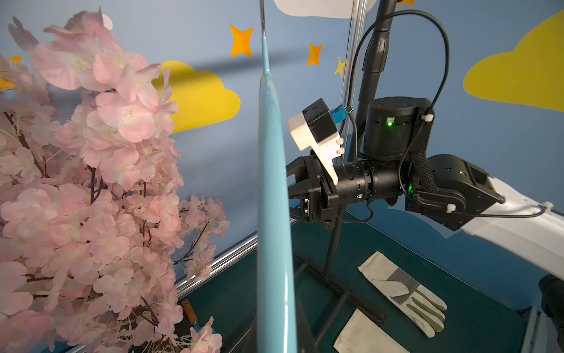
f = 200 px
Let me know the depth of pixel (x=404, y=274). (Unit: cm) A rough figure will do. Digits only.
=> 69
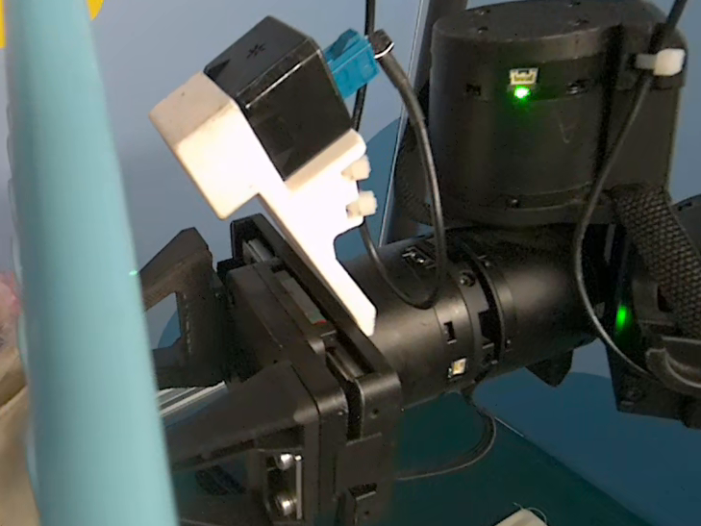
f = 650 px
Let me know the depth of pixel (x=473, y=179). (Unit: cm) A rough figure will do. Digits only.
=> 23
